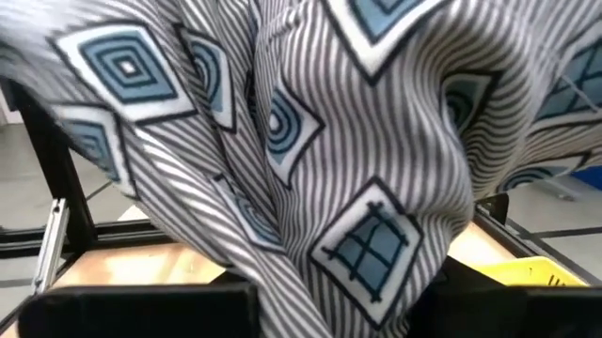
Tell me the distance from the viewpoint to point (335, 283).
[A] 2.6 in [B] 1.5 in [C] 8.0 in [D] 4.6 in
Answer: [A]
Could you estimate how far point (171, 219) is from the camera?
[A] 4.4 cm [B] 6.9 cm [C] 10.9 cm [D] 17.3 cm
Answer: [B]
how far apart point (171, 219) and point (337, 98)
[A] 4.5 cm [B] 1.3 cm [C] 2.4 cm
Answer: [A]
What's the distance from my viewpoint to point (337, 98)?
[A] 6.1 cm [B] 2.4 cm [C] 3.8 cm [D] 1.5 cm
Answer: [A]
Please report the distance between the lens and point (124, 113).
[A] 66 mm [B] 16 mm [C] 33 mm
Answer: [A]
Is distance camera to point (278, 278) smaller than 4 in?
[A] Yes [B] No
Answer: [A]
